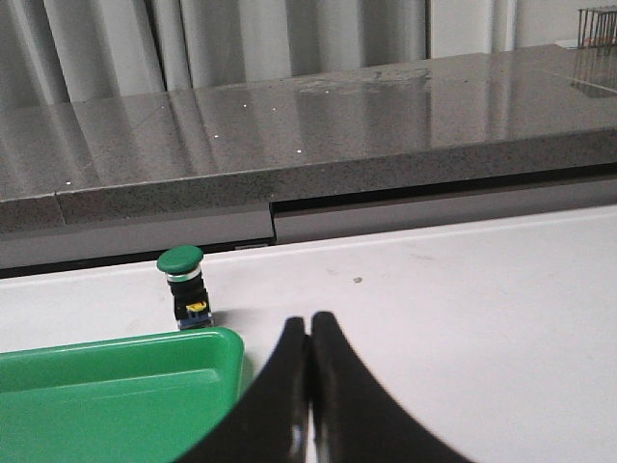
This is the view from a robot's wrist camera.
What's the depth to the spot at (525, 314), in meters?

0.399

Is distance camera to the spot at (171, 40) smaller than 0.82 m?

nope

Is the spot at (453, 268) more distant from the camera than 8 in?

yep

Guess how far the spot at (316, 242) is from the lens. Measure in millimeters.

554

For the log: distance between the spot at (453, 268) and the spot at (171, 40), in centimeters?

86.3

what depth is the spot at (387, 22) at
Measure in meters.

1.089

